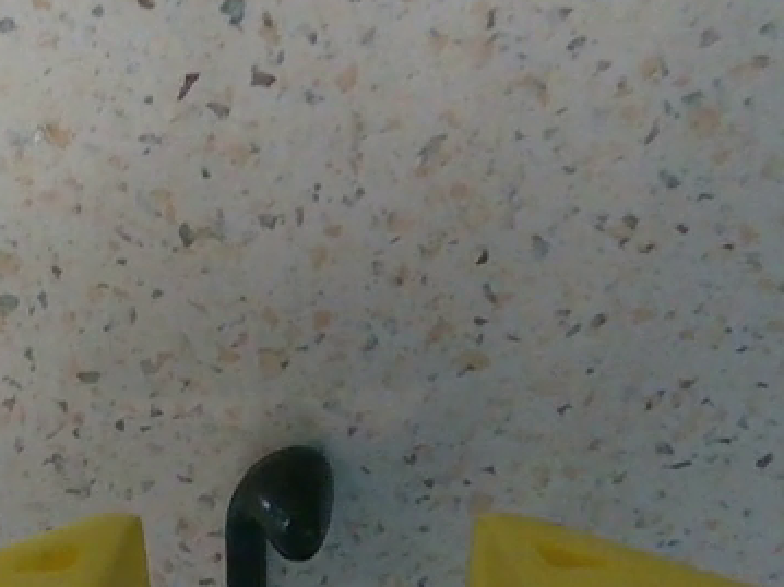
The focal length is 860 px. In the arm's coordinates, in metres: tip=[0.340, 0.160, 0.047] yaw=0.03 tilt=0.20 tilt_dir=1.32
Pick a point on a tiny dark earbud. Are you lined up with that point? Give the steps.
Tiny dark earbud: at (282, 500)
Spot straight below the gripper: (290, 405)
Offset right in the picture ≈ -0.001 m
Offset up in the picture ≈ -0.011 m
Picture right, in the arm's axes = (cos(yaw), sin(yaw)) = (cos(0.03), sin(0.03)) = (1.000, 0.030)
Picture up, in the arm's axes = (-sin(yaw), cos(yaw)) = (-0.030, 1.000)
Move = offset right · picture right + offset up · picture up = -0.001 · (1.000, 0.030) + (-0.011) · (-0.030, 1.000) = (-0.001, -0.011) m
Target = tip + move = (0.340, 0.160) + (-0.001, -0.011) = (0.339, 0.149) m
Distance to move = √((-0.001)² + (-0.011)²) = 0.011 m
Lined up (within 0.02 m)? 0.011 < 0.02, so yes
